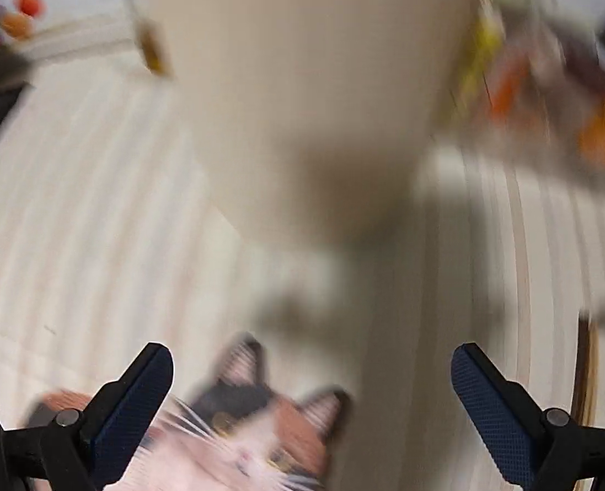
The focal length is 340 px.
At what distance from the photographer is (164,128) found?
0.28 metres

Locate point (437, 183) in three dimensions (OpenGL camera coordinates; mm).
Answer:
(108, 50, -254)

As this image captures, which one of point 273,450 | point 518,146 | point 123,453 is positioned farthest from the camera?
point 518,146

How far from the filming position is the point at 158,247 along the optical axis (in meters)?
0.24

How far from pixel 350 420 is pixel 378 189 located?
143 millimetres

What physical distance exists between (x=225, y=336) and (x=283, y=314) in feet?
0.14

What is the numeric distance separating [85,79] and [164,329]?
1.106 ft

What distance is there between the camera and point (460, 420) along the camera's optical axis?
186 mm

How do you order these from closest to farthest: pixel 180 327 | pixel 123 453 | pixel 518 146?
pixel 123 453 < pixel 180 327 < pixel 518 146

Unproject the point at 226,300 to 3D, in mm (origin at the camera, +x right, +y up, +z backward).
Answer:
(-51, -37, -222)

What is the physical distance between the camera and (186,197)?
25.3 cm

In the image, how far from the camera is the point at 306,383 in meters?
0.20

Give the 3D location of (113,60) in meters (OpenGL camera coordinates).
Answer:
(-0.240, 0.233, -0.330)

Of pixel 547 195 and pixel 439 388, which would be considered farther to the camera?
pixel 547 195

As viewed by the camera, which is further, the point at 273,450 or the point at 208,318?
the point at 208,318

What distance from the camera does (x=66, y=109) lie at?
302mm

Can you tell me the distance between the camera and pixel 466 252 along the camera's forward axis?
0.759 feet

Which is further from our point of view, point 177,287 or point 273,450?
point 177,287

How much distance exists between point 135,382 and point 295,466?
0.15 m

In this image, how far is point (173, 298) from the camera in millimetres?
223

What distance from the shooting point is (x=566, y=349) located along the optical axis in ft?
0.65

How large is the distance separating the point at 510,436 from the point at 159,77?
39.3cm

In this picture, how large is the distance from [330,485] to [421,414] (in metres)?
0.07
